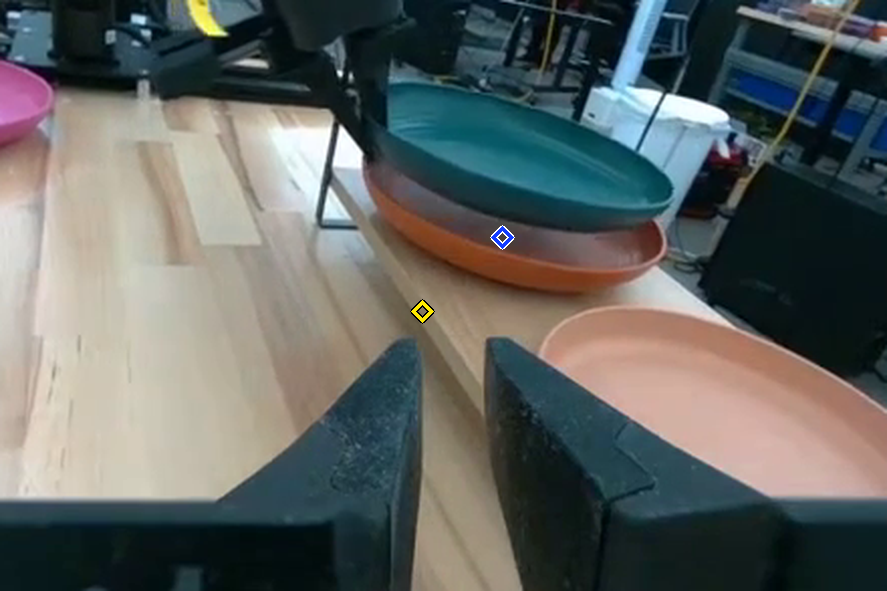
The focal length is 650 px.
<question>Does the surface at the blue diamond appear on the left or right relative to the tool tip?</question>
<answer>Should be right.</answer>
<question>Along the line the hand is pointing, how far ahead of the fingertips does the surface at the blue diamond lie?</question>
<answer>Looks like 242 mm.</answer>
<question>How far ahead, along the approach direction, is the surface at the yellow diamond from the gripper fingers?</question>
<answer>That'd be 210 mm.</answer>
